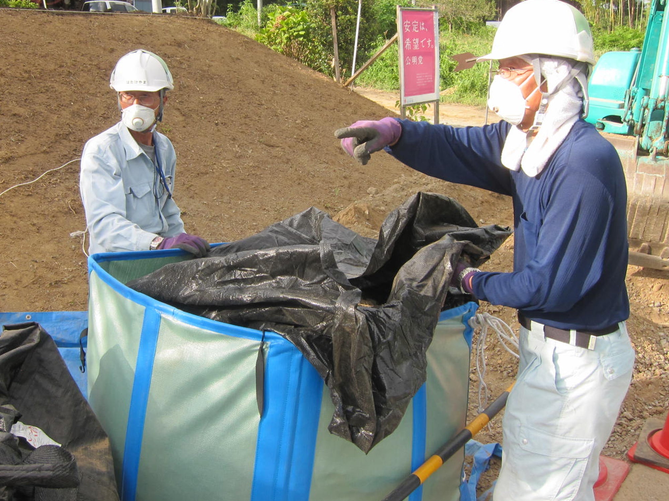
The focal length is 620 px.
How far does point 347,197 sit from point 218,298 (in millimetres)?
6047

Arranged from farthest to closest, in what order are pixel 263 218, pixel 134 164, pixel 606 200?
1. pixel 263 218
2. pixel 134 164
3. pixel 606 200

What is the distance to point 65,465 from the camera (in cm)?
124

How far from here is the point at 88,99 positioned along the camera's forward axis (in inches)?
286

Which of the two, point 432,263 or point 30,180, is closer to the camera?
point 432,263

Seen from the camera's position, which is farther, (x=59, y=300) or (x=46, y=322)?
(x=59, y=300)

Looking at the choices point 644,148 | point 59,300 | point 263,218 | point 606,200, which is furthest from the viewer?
point 263,218

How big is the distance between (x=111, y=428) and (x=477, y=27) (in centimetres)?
2925

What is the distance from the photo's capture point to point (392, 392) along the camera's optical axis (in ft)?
5.02

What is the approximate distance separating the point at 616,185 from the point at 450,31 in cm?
2818

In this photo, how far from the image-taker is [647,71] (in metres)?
5.86

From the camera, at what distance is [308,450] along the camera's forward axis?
5.15ft

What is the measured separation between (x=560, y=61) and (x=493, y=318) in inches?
34.1

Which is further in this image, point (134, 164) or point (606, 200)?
point (134, 164)

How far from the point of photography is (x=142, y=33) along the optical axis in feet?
30.9

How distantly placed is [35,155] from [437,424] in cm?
549

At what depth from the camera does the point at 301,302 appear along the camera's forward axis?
5.23 feet

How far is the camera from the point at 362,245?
2101mm

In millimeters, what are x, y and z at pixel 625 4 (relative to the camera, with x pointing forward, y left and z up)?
(26495, -12568, 10627)

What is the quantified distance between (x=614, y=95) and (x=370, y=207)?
9.56 ft

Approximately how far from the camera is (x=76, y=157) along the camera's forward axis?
20.4 ft

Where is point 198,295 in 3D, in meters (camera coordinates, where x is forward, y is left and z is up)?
(1.73, 0.38, -0.13)

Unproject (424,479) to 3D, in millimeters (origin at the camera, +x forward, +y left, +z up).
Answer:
(1780, -259, -662)
